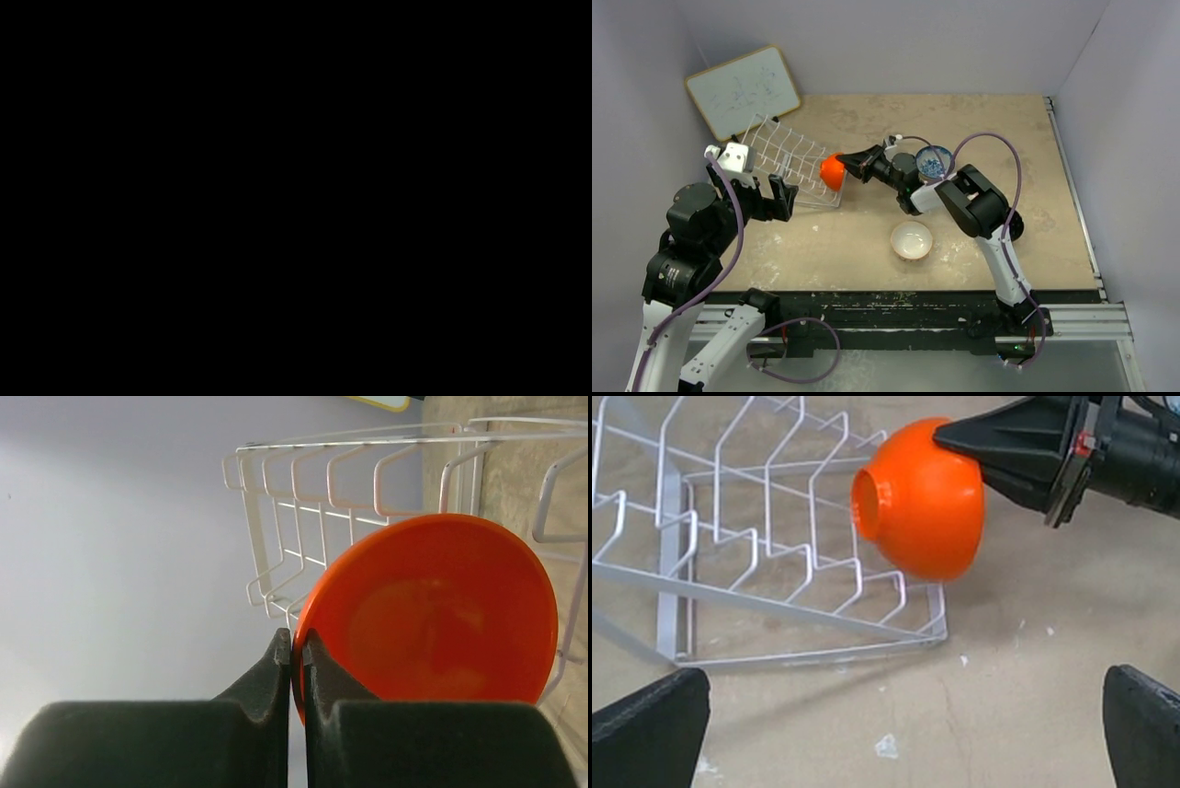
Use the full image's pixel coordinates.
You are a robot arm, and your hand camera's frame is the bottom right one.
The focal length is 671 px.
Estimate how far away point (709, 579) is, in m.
0.51
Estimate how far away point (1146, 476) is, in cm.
41.1
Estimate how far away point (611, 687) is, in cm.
46.4
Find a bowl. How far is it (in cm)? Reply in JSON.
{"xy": [920, 498], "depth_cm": 39.9}
